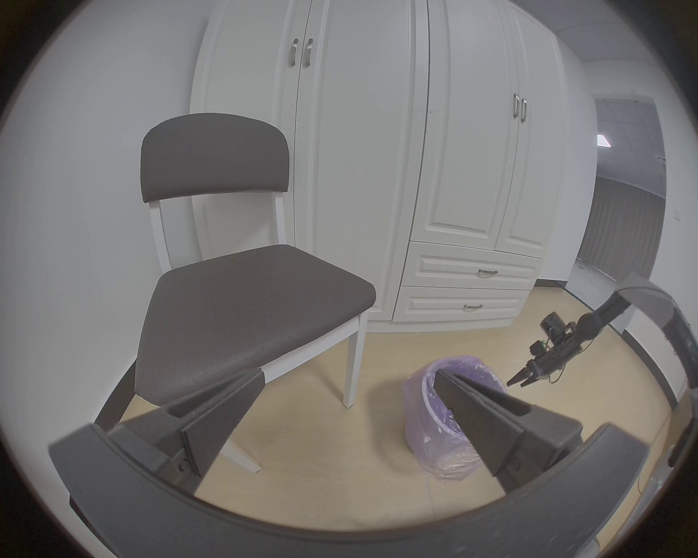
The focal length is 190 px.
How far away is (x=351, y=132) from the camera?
18.73 inches

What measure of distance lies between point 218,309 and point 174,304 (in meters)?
0.092

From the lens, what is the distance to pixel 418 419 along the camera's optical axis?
33.0cm

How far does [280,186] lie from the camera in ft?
1.610

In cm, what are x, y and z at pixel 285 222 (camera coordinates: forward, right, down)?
(59.9, -21.0, -18.9)

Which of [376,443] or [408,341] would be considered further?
[408,341]

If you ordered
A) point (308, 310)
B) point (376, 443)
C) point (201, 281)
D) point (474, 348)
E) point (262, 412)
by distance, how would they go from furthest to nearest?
point (474, 348), point (262, 412), point (376, 443), point (201, 281), point (308, 310)

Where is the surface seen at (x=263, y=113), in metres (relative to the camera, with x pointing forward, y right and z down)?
(0.428, -0.261, -0.507)

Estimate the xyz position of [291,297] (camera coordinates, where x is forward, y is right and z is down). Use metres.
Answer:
(0.299, -0.093, 0.029)

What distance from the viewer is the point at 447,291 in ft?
2.473

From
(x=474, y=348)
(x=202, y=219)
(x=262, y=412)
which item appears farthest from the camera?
(x=474, y=348)

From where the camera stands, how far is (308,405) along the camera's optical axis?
0.525m

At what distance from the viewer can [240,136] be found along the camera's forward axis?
362 millimetres

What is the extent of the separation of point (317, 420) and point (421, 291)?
0.607 metres

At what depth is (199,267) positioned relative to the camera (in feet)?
1.211

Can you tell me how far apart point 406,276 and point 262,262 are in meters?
0.519

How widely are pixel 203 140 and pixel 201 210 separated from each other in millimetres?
319

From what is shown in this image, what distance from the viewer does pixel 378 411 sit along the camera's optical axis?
1.713ft

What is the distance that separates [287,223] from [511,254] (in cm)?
94.1

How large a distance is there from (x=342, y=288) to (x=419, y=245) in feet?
1.442

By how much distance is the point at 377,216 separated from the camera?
0.602m

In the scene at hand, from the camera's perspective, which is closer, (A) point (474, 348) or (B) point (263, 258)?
(B) point (263, 258)

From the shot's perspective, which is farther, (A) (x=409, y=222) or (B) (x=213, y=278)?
(A) (x=409, y=222)
